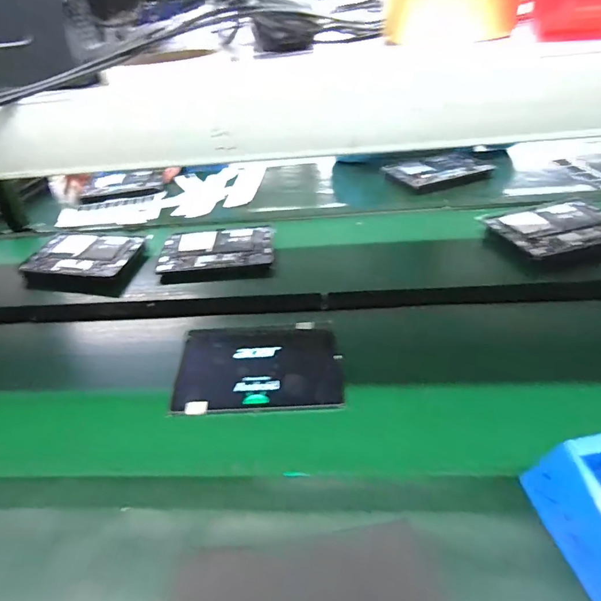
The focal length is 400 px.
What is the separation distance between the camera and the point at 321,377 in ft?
2.072

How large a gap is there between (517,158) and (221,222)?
3.289 ft

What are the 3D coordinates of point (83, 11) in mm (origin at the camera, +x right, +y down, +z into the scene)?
(-142, -189, 229)

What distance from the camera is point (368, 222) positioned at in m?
1.010

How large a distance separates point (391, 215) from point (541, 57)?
76.7 centimetres

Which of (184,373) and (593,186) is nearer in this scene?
(184,373)

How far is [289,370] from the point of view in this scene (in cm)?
63.8

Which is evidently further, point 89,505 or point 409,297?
point 409,297

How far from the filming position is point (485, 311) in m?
0.777

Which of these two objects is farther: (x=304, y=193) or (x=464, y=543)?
(x=304, y=193)

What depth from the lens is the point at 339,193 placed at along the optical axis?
1192mm

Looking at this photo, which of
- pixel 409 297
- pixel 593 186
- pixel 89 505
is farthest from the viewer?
pixel 593 186

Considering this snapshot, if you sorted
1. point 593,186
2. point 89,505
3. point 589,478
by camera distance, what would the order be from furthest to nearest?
1. point 593,186
2. point 89,505
3. point 589,478

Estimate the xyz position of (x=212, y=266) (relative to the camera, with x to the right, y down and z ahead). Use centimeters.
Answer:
(-19.5, -7.7, 85.8)

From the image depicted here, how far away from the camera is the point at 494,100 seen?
0.277 m

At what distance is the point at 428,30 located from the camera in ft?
0.898

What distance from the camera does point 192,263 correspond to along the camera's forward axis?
87.3 centimetres

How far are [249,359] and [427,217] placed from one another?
59.1 cm

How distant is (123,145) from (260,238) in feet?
2.264

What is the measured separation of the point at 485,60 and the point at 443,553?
0.467m

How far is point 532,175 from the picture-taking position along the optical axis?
116.2 cm

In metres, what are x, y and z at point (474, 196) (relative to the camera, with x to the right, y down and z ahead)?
(0.463, -0.287, 1.116)

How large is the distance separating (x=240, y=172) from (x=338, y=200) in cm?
35.5
